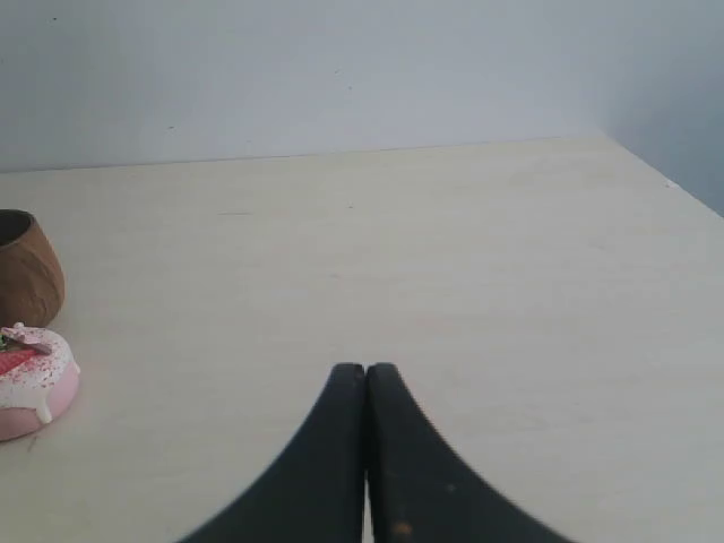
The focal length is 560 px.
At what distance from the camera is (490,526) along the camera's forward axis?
63 millimetres

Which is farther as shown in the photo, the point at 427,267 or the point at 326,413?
the point at 427,267

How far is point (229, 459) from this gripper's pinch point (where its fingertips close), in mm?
224

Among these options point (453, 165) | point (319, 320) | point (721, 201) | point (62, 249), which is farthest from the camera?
point (721, 201)

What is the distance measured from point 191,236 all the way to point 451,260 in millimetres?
239

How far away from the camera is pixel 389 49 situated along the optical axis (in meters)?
0.617

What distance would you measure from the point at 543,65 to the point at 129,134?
0.481 m

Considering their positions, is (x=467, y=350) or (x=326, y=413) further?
(x=467, y=350)

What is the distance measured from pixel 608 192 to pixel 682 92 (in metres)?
0.219

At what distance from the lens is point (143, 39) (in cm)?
58.4

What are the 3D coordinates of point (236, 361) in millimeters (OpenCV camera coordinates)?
(-84, 75, 379)

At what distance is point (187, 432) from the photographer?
1.082 ft

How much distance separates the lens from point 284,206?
0.567 m

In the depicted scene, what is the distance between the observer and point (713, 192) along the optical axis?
782 millimetres

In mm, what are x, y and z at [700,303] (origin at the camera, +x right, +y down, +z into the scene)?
(258, 40, 426)

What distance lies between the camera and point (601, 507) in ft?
0.945

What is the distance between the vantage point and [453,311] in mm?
421

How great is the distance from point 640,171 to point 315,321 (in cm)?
43.0

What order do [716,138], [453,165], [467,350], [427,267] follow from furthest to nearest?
[716,138] > [453,165] > [427,267] > [467,350]

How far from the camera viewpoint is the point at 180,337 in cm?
40.0

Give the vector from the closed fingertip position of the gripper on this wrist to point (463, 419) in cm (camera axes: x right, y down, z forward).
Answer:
(6.0, 6.7, 21.5)

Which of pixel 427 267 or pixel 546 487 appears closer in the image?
pixel 546 487

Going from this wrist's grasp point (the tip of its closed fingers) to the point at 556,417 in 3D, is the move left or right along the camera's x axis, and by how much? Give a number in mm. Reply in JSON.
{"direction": "right", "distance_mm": 116}

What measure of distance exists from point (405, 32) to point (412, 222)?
0.223 m

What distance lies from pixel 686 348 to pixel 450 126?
38.4 cm

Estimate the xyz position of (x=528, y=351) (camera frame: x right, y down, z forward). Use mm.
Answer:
(115, 69, 384)

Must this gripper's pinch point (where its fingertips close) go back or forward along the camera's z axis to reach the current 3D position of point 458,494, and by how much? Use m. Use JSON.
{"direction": "back", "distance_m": 0.049}
